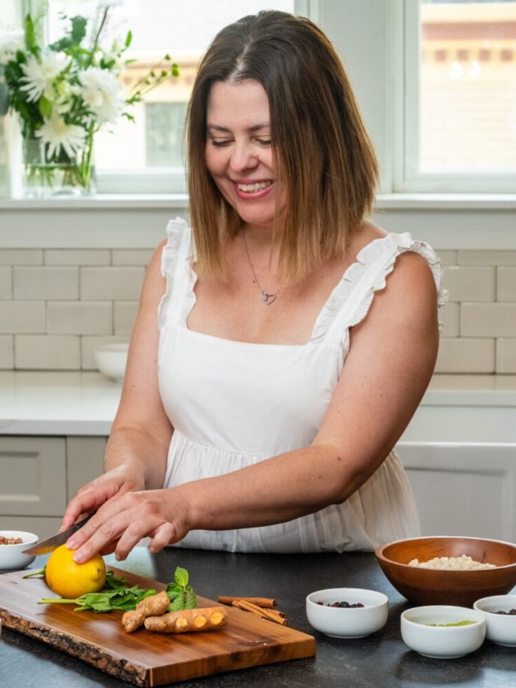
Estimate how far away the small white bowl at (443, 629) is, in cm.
141.3
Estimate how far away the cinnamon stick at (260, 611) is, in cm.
154.8
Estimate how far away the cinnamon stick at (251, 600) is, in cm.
158.5
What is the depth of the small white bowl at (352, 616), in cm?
148.2
